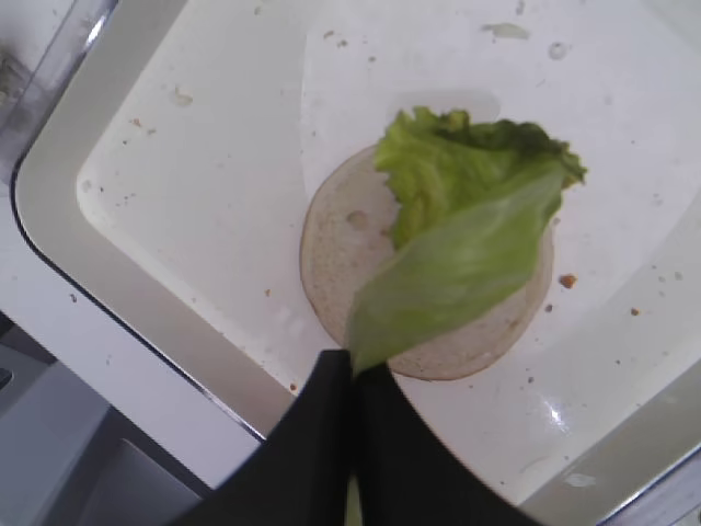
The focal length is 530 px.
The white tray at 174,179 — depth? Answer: 22.1 cm
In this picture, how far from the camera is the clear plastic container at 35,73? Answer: 21.8 cm
